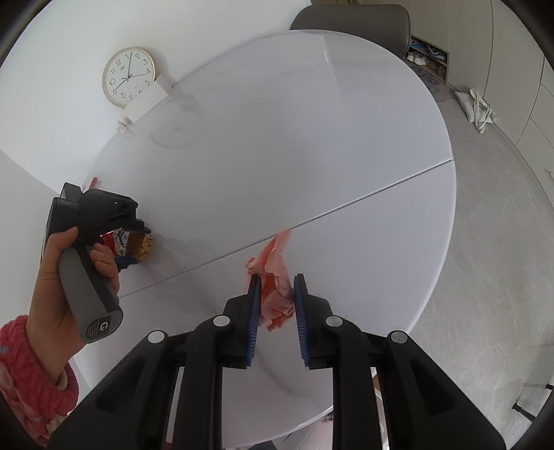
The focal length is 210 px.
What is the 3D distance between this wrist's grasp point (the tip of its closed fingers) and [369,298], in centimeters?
9.0

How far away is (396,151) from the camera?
0.21 meters

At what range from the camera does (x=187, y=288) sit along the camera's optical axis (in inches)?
9.25

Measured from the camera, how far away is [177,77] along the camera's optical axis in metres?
0.61

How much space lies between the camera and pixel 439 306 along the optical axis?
2.186 ft

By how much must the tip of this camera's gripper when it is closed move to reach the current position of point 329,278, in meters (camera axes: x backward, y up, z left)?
(-0.056, -0.009, -0.047)

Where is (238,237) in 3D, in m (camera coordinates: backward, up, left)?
(-0.237, -0.010, 0.043)

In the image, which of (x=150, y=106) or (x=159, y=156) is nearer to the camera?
(x=159, y=156)

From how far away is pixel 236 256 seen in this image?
0.23 meters

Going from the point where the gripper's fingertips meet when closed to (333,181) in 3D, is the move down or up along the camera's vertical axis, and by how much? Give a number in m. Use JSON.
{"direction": "up", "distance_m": 0.086}

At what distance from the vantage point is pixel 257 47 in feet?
1.67

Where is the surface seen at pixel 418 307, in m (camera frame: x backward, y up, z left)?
(-0.145, -0.069, -0.123)

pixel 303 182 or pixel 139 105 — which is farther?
pixel 139 105

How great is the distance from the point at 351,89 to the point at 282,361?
0.38m

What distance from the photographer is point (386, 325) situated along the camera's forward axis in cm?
15.0

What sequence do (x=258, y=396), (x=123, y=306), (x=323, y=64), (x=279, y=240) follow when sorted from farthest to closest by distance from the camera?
(x=323, y=64)
(x=123, y=306)
(x=258, y=396)
(x=279, y=240)

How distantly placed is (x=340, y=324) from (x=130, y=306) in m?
0.33

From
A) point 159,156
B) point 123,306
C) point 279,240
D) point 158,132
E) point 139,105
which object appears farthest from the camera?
point 139,105

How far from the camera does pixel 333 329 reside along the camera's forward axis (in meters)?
0.07

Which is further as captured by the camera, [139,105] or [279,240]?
[139,105]

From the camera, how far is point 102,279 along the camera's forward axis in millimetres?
122

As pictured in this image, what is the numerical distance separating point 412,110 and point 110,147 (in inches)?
40.18

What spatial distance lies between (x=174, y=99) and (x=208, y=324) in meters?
0.72

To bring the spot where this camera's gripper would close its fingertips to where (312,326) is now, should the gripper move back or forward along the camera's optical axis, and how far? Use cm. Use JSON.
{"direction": "back", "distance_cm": 5.5}

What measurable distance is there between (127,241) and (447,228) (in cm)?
40.0

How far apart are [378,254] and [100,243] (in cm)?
27.2

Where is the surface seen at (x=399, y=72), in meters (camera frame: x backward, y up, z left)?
(-0.257, 0.279, -0.221)
